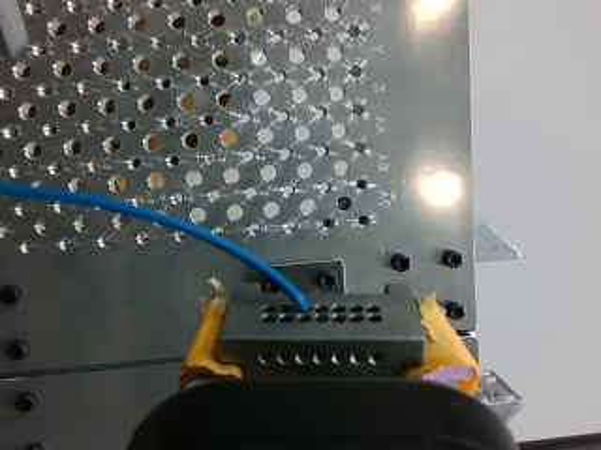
The depth of the spot at [21, 340] is 30.9 centimetres.
The depth of the spot at [288, 242] is 31.0 centimetres.
The depth of the spot at [581, 29] is 31.9 centimetres.
The depth of the spot at [175, 297] is 31.0 centimetres.
The depth of the spot at [166, 383] is 31.5 centimetres.
